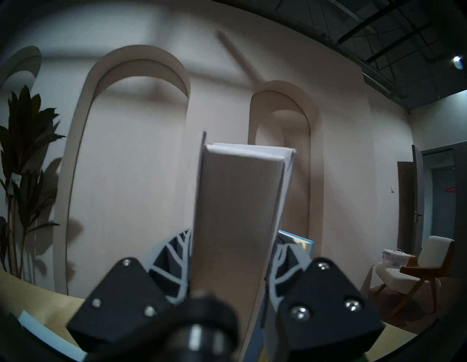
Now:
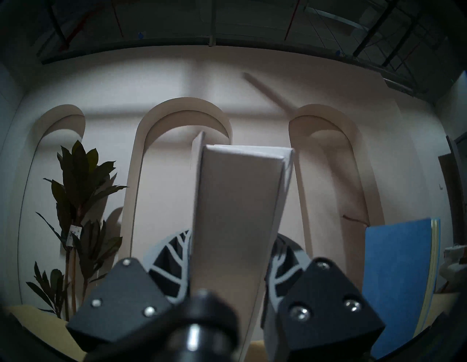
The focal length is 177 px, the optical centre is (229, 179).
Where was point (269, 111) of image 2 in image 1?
[235, 78]
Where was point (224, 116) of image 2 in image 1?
[185, 74]
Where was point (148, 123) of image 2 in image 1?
[102, 69]
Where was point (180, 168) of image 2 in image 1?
[128, 122]
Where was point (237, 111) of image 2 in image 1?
[200, 70]
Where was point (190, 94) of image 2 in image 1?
[153, 43]
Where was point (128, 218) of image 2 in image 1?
[68, 171]
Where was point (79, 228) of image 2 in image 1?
[19, 177]
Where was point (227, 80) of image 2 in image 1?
[197, 35]
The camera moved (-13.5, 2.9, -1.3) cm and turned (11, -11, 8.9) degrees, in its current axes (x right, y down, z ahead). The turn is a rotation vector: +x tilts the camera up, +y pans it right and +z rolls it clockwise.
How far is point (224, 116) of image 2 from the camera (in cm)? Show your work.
Match in image 1: (185, 74)
Lens distortion: too large to triangulate
Depth by eye ~ 156.7 cm
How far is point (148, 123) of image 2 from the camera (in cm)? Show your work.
Match in image 1: (102, 69)
Lens distortion: too large to triangulate
Depth by eye ~ 157.0 cm
